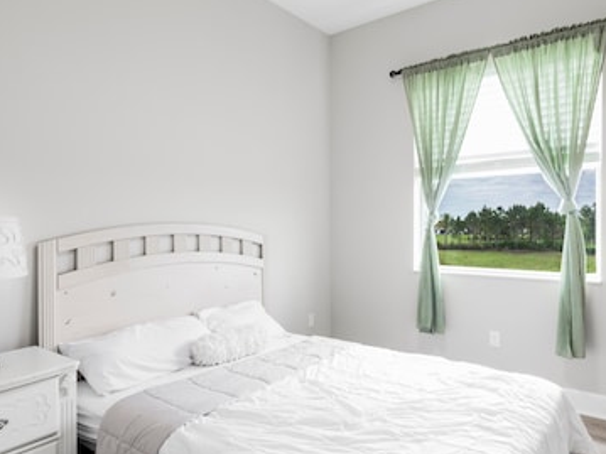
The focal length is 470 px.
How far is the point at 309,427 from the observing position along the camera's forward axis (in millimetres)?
1707

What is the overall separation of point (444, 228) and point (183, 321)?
7.05 feet

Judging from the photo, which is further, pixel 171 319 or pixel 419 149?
pixel 419 149

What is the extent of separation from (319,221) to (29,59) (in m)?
2.51

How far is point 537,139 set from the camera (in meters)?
3.11

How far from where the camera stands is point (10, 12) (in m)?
2.31

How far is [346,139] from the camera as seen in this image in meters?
4.23

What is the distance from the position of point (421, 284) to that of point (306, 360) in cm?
147

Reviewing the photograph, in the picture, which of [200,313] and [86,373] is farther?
[200,313]

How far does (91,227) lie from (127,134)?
586mm

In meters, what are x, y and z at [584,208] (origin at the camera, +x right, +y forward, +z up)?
(1.89, 3.06, 0.12)

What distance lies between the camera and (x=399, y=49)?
388 centimetres

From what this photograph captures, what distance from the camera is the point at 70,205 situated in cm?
250

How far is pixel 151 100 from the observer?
2.90 m

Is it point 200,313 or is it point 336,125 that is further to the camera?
point 336,125

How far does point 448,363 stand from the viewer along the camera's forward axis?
2395 millimetres

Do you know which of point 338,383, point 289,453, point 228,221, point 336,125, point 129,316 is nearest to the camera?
point 289,453

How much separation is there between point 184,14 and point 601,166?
9.44 ft

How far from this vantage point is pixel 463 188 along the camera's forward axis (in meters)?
3.62

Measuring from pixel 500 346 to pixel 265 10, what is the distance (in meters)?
3.12

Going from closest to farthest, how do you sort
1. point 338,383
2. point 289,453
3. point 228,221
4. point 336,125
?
point 289,453
point 338,383
point 228,221
point 336,125

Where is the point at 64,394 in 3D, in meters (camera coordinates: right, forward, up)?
(-1.00, 1.98, -0.71)

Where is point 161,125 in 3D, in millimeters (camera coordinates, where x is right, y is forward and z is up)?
(-874, 2950, 623)
